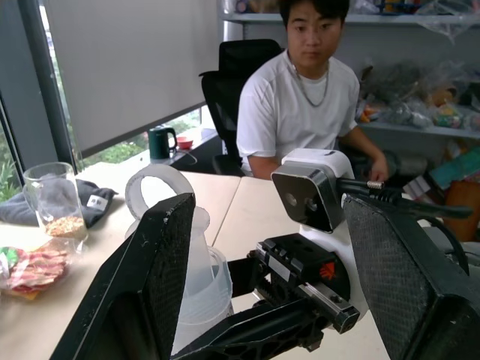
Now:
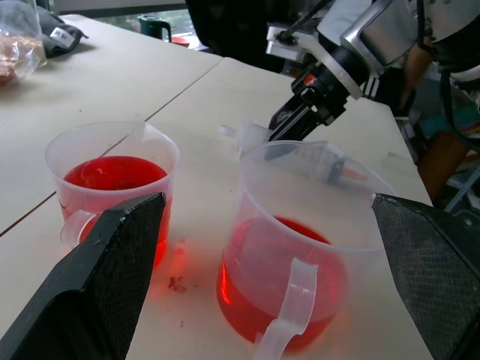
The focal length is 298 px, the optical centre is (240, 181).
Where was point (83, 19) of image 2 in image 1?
[106, 164]
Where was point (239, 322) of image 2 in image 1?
out of view
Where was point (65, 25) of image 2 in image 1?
[98, 190]
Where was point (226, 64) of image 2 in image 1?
[244, 185]
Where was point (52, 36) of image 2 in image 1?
[89, 205]
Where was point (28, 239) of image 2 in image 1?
out of view
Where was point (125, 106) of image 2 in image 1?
hidden
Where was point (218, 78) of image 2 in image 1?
[243, 207]
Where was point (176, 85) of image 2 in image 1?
[209, 229]
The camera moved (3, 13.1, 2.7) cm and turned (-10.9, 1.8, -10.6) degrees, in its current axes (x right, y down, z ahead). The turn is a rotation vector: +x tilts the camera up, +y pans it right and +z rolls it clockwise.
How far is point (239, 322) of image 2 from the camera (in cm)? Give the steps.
Match in image 1: out of view, so can't triangulate
Estimated depth: about 18.2 cm
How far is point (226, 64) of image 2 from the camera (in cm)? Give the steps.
Match in image 1: (244, 185)
Lens distortion: small
With the camera's turn undone = (244, 185) rotated by (10.9, -1.8, 10.6) degrees = (239, 128)
Shift in y = 128 - 64 = 64 px
Pixels from centre = 128 - 181 = -53 px
Depth = (focal length * move down - pixels from centre * move ahead) / shift = (298 * 13.1 - (-53) * 2.7) / 64 = (3903.8 - (-143.1)) / 64 = 4046.9 / 64 = 63.2 cm
